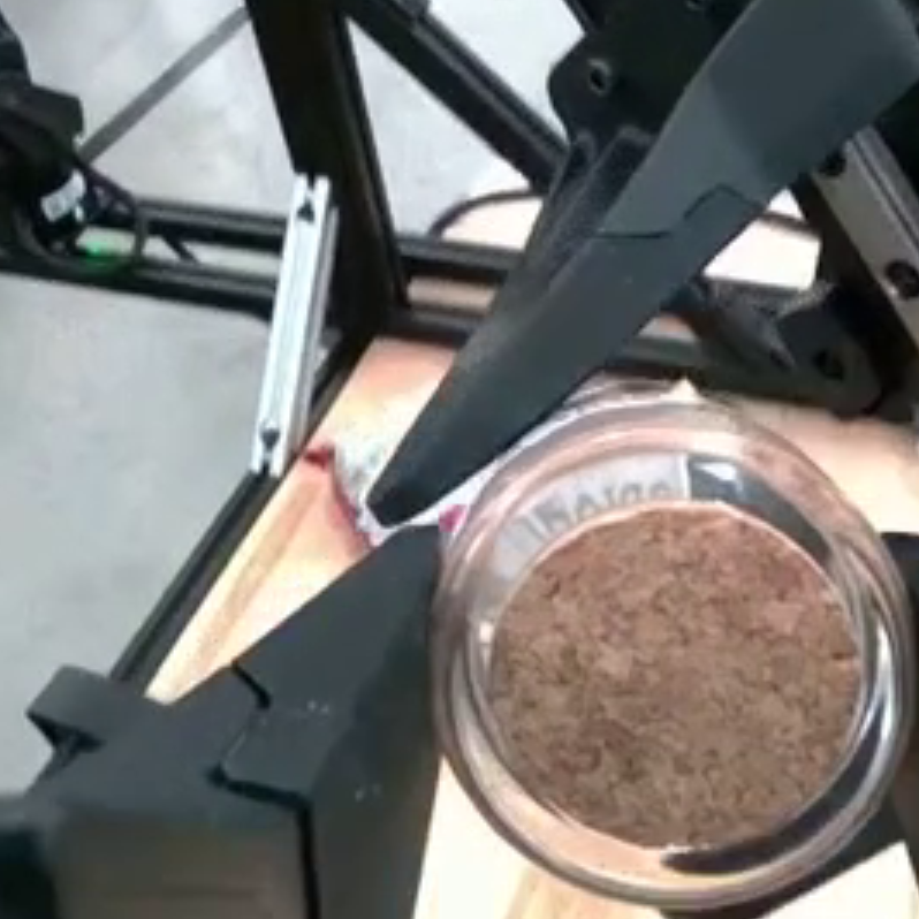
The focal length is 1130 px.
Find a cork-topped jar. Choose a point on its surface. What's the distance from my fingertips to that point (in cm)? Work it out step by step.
Where the fingertips would meet: pixel (661, 579), depth ≈ 10.9 cm
Cork-topped jar: pixel (668, 602), depth ≈ 8.5 cm
Forward = object depth − fingertip depth = 8.5 − 10.9 = -2.4 cm
Right of the fingertips ≈ -0.2 cm
Down from the fingertips ≈ -0.2 cm
Straight-line distance = √(forward² + right² + down²) = √((-2.4)² + (-0.2)² + (-0.2)²) = 2.4 cm
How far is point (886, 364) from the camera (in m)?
0.178
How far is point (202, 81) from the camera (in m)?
2.709
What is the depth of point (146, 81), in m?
2.741
